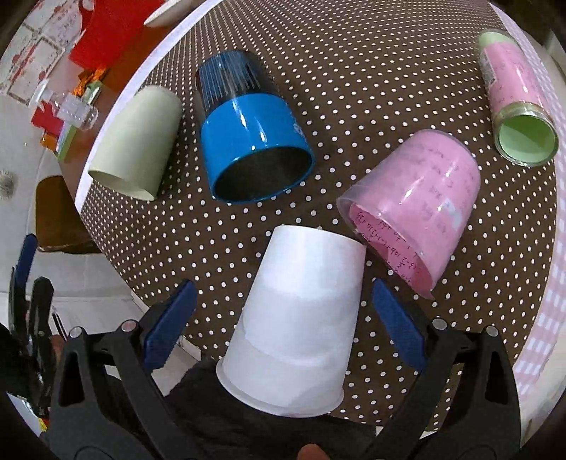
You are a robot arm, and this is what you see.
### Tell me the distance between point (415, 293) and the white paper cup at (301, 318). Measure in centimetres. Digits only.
8.9

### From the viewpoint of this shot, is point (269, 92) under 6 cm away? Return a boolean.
False

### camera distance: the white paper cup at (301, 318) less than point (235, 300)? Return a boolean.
True

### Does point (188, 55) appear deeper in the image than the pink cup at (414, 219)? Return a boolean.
True

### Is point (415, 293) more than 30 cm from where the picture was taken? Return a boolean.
False

